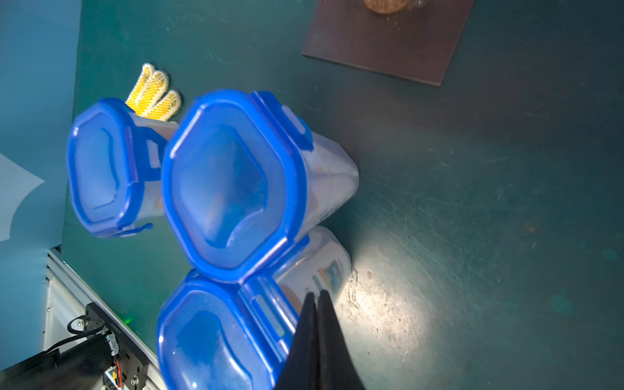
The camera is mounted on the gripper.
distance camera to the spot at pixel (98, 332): 40cm
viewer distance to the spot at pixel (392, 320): 22cm
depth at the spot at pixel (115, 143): 15cm
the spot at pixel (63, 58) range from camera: 46cm
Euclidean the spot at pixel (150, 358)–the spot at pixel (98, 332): 12cm
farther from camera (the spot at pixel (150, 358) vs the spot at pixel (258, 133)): The spot at pixel (150, 358)
